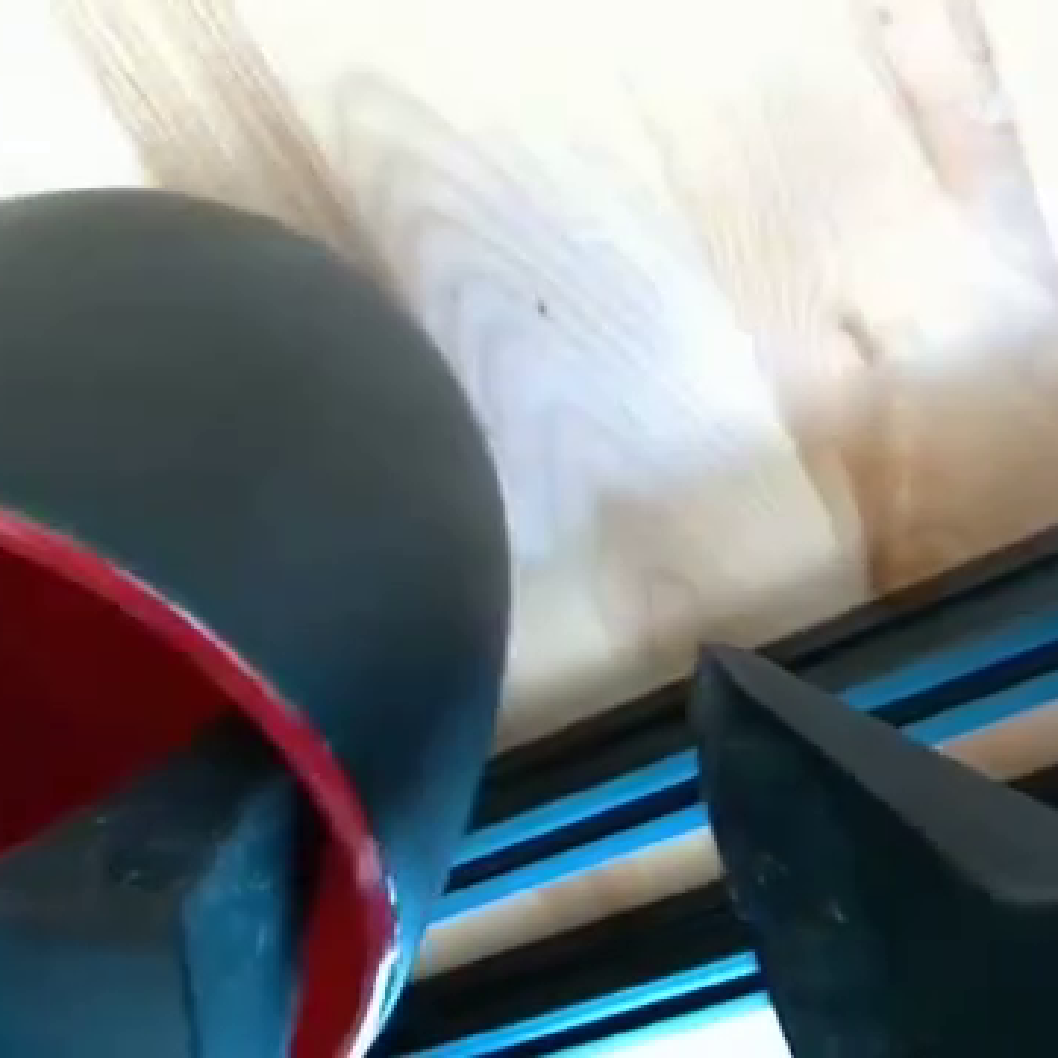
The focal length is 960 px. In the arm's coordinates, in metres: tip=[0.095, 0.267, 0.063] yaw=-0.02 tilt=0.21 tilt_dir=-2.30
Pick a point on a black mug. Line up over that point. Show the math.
Black mug: at (36, 509)
Spot straight below the gripper: (538, 425)
Gap right in the picture ≈ -0.034 m
Gap up in the picture ≈ 0.037 m, ignoring height (the point only appears below the landing spot because of the viewpoint)
Picture right, in the arm's axes = (cos(yaw), sin(yaw)) = (cos(-0.02), sin(-0.02)) = (1.000, -0.020)
Picture up, in the arm's axes = (-sin(yaw), cos(yaw)) = (0.020, 1.000)
Move = gap right × picture right + gap up × picture up = -0.034 × (1.000, -0.020) + 0.037 × (0.020, 1.000) = (-0.033, 0.038) m
Goal = tip + move = (0.095, 0.267) + (-0.033, 0.038) = (0.062, 0.305) m
Length of the move = √((-0.033)² + 0.038²) = 0.050 m
Lined up before the move (within 0.02 m)? 0.050 ≥ 0.02, so no
